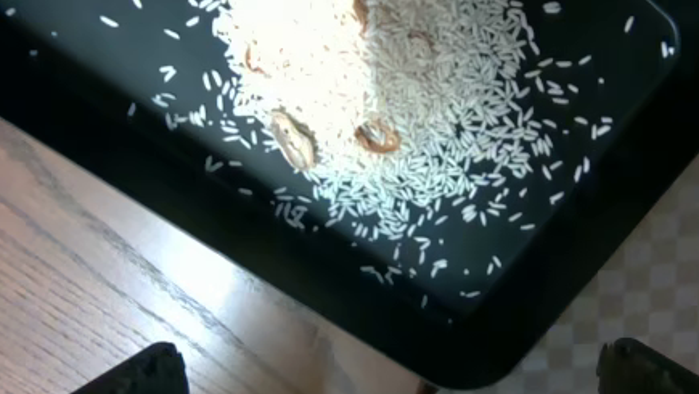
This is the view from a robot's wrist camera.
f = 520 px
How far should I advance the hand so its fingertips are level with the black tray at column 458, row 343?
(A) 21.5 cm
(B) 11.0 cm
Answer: (B) 11.0 cm
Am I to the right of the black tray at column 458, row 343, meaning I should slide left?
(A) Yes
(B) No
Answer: (B) No
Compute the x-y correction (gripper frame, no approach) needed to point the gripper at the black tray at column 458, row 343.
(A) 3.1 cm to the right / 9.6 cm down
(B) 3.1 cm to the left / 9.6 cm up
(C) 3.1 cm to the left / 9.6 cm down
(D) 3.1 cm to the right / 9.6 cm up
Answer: (A) 3.1 cm to the right / 9.6 cm down
